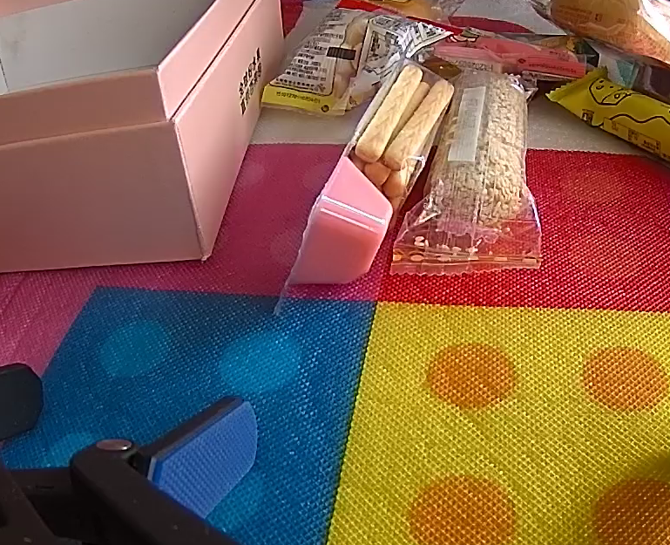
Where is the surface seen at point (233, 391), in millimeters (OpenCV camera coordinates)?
(-28, 32, 176)

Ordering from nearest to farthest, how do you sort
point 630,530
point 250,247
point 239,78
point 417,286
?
point 630,530
point 417,286
point 250,247
point 239,78

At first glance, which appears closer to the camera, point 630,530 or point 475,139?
point 630,530

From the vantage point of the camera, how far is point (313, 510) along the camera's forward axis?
0.14 m

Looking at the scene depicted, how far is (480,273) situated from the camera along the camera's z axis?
0.652 ft

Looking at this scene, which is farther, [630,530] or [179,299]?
[179,299]

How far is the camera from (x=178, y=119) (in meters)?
0.19

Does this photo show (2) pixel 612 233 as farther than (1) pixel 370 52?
No

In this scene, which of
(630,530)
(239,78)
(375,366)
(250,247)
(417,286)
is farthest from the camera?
(239,78)

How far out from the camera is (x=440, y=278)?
201mm

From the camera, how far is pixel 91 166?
0.20 m

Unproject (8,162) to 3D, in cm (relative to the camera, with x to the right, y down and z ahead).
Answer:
(-11.2, -3.5, 19.7)

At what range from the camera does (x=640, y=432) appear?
0.15m

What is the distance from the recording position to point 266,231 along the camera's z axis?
9.04 inches

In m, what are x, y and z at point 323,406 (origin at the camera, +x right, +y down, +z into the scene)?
(-0.004, 0.035, 0.168)

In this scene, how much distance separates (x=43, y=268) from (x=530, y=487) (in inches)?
7.14

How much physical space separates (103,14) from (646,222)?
0.966 feet

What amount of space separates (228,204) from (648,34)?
0.631 ft

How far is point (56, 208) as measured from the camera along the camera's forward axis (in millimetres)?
207

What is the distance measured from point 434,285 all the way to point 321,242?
0.130 feet

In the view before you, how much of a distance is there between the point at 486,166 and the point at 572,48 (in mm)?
114

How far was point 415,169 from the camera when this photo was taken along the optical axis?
8.03 inches

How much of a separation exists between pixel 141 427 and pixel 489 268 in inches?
4.43
